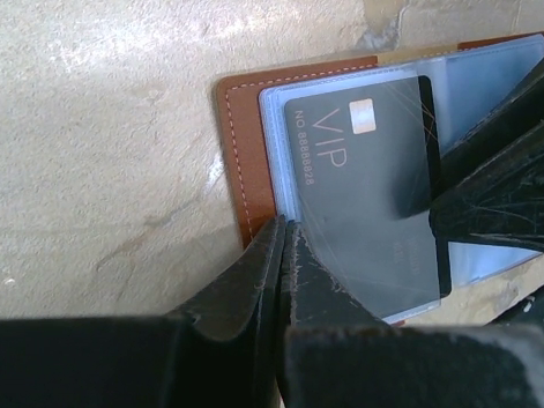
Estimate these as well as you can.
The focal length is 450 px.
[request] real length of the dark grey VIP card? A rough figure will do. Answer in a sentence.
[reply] I make the dark grey VIP card about 86mm.
